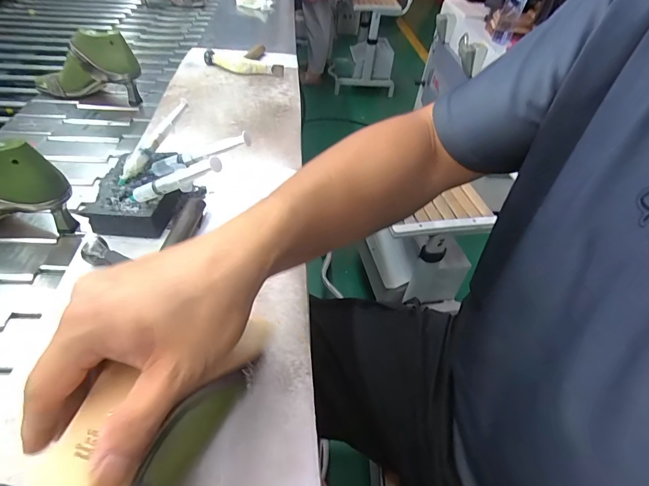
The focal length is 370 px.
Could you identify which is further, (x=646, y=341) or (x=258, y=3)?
(x=258, y=3)

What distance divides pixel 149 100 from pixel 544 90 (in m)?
0.769

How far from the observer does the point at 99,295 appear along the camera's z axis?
177mm

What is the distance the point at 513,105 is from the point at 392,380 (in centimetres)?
38.1

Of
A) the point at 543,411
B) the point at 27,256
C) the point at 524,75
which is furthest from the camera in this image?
the point at 27,256

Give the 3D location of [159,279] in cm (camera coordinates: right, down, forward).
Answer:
(-8.7, 1.9, 18.7)

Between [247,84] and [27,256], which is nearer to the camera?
[27,256]

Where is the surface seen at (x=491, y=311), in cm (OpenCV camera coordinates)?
(14.5, 6.0, 32.7)

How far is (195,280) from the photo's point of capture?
0.631 ft

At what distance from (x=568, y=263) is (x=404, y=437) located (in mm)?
347

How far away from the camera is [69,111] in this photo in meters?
0.710

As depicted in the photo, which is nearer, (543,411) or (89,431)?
(89,431)

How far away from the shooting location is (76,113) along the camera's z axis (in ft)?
2.334

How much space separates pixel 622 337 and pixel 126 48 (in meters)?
0.843

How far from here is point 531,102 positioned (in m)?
0.268

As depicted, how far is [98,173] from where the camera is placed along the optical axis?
0.583m

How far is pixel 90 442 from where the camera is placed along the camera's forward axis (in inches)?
7.18

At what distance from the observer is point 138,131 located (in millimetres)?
667

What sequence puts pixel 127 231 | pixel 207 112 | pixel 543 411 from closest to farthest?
pixel 543 411, pixel 127 231, pixel 207 112

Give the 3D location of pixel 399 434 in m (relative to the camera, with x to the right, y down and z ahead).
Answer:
(0.098, 0.255, 0.493)

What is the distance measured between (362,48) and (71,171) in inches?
85.27

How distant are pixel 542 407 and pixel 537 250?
0.106m

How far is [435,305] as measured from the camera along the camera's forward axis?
117.6 centimetres
